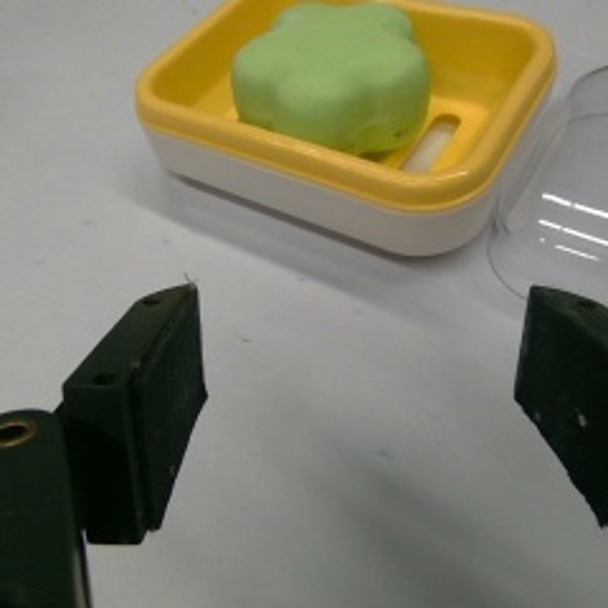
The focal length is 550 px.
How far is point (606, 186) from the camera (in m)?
0.18
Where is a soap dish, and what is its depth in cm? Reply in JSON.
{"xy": [406, 201], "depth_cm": 15.0}
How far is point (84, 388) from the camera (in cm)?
6.7
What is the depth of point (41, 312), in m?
0.19
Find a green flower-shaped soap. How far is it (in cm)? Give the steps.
Position in the image: (330, 74)
Endpoints: (231, 78), (429, 78)
Apparent size = 429 - 231 = 198 px
True size: about 6.3 cm
Depth = focal length * true size / apparent size = 550 * 6.3 / 198 = 17.5 cm
